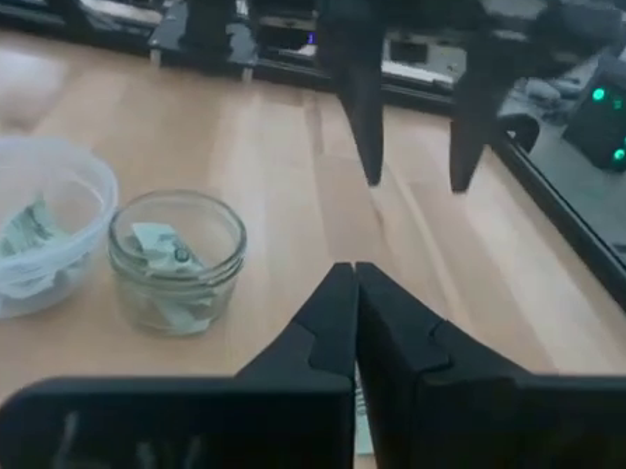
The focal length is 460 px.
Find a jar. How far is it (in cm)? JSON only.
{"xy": [170, 298], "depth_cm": 22.9}
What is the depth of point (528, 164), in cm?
51.8
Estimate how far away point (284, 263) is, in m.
0.31
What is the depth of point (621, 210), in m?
2.55
